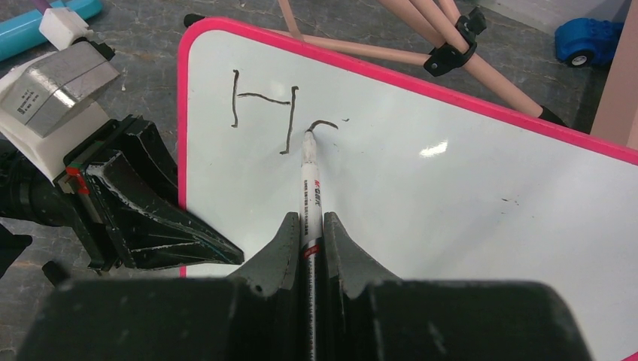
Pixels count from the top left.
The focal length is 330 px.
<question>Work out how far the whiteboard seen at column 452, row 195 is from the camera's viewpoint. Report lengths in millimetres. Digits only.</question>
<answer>189</answer>
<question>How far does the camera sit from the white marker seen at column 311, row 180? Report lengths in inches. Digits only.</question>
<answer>5.8</answer>
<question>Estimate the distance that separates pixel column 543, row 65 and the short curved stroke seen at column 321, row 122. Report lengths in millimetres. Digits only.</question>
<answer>405</answer>
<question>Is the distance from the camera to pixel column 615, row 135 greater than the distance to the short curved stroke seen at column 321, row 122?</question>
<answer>Yep.</answer>
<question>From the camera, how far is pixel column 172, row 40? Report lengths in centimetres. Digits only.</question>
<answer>41.5</answer>
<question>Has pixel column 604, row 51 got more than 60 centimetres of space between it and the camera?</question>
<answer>Nope.</answer>
